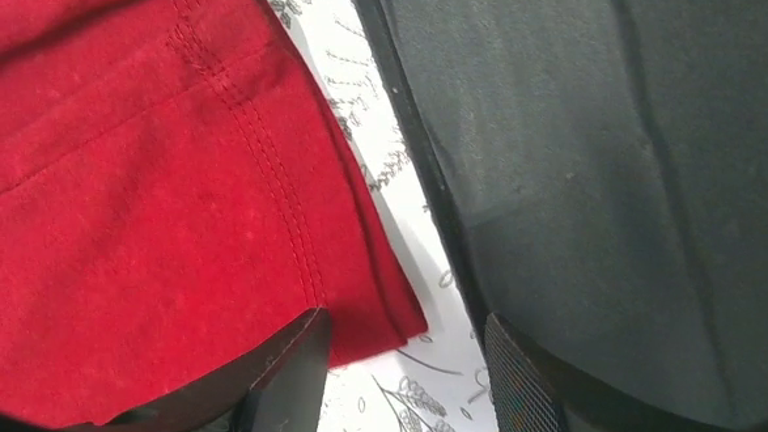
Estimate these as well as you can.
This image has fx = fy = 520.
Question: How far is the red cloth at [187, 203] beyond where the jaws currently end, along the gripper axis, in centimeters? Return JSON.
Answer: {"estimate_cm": 4}

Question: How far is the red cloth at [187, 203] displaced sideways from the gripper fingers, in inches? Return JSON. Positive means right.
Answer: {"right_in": -3}

